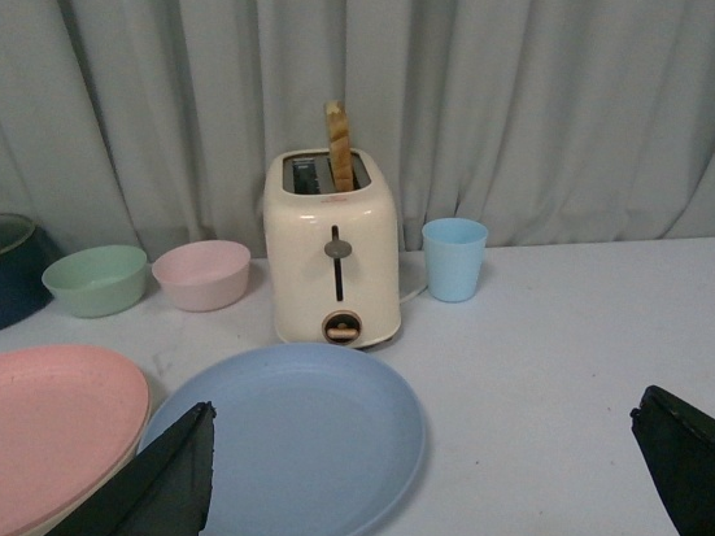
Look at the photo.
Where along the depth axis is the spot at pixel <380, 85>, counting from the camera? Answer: 61 cm
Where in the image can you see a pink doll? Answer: Pink doll not visible
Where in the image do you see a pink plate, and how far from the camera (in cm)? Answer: <25, 440>, 44 cm
